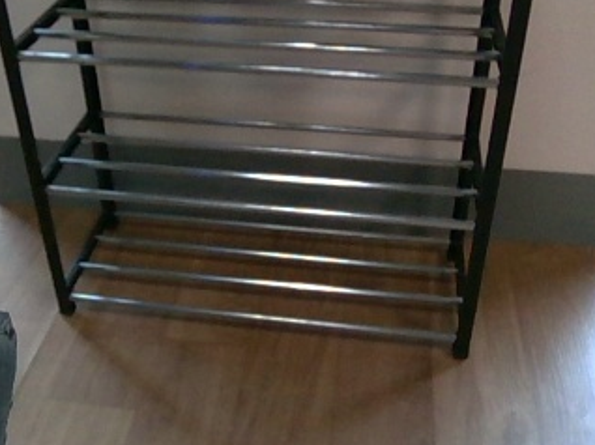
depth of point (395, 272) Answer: Approx. 103.1cm
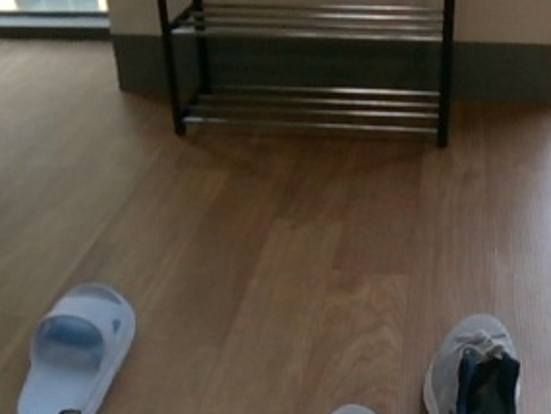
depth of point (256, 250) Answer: Approx. 109.5cm
